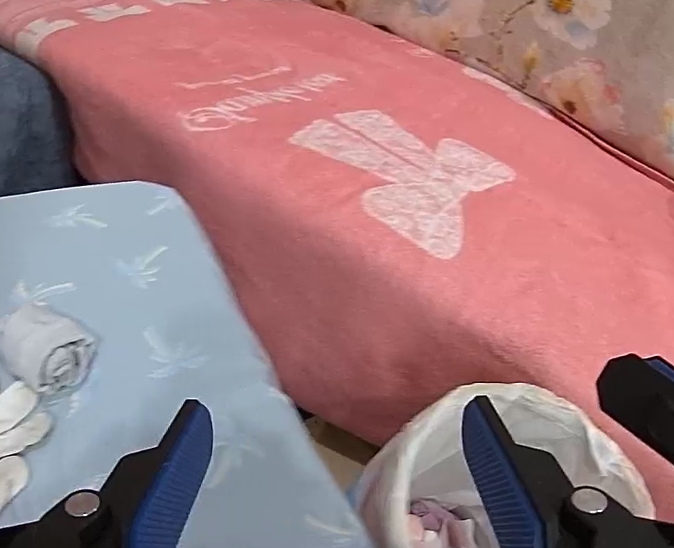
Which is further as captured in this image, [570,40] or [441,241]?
[570,40]

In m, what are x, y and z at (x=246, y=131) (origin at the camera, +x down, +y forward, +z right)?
(-0.150, 0.494, -0.095)

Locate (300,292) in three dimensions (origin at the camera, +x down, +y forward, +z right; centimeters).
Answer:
(1.8, 47.8, -3.6)

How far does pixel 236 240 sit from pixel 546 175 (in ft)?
1.472

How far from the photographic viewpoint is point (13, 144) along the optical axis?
57.9cm

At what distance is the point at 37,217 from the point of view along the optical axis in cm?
38.3

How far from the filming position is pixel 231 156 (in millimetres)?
468

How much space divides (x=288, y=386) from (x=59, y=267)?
282mm

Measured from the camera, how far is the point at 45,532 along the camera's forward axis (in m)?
0.064

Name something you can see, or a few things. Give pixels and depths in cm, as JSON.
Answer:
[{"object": "rolled wad", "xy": [47, 349], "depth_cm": 25.9}, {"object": "pink blanket", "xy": [408, 174], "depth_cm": 53.1}, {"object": "white bag", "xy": [567, 436], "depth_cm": 38.9}]

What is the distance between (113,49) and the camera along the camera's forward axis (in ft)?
1.856

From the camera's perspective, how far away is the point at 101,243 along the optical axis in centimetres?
38.6

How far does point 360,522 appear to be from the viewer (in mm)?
287

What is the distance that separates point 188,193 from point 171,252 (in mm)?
114

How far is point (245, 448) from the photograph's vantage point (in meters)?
0.300

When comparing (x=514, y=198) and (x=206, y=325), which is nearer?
(x=206, y=325)

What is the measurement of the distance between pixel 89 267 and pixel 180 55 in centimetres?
38.0
